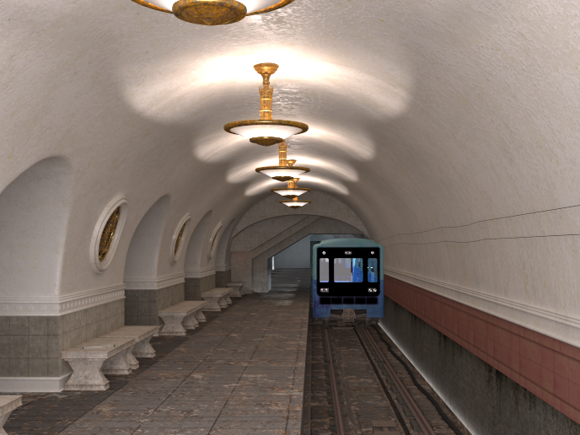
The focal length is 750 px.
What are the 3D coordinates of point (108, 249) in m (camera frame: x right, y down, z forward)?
(-2.82, 0.51, 11.60)

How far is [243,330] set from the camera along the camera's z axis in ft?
54.6

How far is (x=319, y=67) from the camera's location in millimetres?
8788

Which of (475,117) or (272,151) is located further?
(272,151)

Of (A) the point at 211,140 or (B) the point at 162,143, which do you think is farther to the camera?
(A) the point at 211,140

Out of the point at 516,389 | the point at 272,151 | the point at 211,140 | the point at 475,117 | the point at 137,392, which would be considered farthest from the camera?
the point at 272,151

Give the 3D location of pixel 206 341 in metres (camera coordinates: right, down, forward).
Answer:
(-1.64, 2.44, 14.57)

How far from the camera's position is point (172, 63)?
8058 mm

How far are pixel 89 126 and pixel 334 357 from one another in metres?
11.9

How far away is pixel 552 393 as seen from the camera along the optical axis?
720 cm

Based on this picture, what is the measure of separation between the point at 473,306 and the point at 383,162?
12.7 ft

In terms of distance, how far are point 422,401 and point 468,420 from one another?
2.20 meters

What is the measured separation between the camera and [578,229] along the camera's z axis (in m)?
6.17

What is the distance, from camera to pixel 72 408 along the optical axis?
28.0ft

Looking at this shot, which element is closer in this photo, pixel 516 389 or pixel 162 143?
pixel 516 389

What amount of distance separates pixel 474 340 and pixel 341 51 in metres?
5.00

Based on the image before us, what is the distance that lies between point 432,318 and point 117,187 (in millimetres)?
6813

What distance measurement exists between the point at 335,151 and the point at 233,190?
575 cm

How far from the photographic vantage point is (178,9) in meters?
3.97

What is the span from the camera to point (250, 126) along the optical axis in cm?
856

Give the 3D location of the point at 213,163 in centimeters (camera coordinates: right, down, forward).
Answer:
(-154, -110, 1518)

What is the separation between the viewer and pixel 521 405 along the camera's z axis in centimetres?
864

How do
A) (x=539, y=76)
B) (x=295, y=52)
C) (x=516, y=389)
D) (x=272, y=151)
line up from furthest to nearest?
(x=272, y=151)
(x=516, y=389)
(x=295, y=52)
(x=539, y=76)
